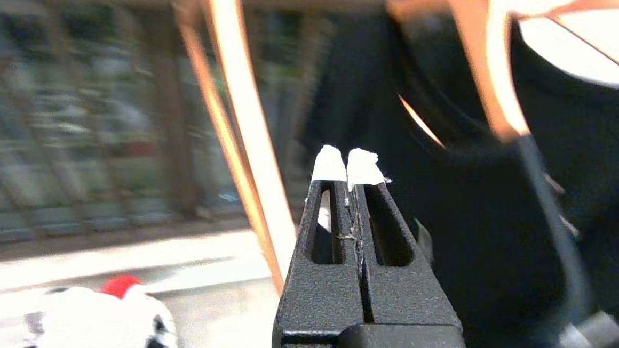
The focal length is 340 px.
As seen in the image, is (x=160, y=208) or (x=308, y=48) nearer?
(x=308, y=48)

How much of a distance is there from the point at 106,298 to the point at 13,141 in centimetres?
44.3

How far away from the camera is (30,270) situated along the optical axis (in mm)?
1083

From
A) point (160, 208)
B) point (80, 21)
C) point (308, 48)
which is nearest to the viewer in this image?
point (80, 21)

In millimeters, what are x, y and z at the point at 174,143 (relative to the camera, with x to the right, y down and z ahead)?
(-368, -85, 954)

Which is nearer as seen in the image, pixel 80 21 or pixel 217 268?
pixel 80 21

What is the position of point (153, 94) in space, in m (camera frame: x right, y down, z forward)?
(-0.371, -0.190, 0.827)

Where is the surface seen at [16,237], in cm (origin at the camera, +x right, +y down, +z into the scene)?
(-91.0, 19.9, 108.5)

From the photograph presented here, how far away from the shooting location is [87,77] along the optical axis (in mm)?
765

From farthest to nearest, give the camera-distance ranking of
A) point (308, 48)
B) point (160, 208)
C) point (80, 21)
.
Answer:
point (160, 208) > point (308, 48) > point (80, 21)

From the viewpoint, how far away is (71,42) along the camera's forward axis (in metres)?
0.701

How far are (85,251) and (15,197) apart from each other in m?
0.278

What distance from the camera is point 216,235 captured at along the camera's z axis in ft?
4.065

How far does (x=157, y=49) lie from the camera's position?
0.757 meters

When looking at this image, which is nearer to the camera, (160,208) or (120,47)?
(120,47)

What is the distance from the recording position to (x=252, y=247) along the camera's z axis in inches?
47.88

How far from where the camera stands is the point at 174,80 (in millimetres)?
823

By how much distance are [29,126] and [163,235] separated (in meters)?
0.515

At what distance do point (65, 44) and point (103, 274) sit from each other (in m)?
0.732

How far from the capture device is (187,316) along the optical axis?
130.8cm

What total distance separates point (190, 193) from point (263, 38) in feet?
1.856

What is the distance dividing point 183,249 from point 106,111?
540mm

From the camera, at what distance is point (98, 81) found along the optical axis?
78.5cm
